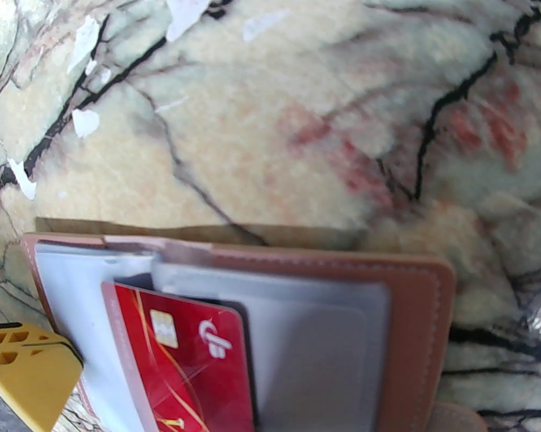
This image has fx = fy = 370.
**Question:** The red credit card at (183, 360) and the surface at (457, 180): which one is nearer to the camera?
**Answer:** It's the surface at (457, 180).

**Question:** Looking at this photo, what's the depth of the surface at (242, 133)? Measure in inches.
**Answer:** The surface at (242, 133) sits about 3.4 in away.

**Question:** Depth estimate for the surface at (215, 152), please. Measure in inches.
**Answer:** That's 3.6 in.

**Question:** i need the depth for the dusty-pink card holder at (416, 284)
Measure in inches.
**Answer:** I'd say 2.8 in.

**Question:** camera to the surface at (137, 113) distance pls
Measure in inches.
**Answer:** 3.9 in or so.

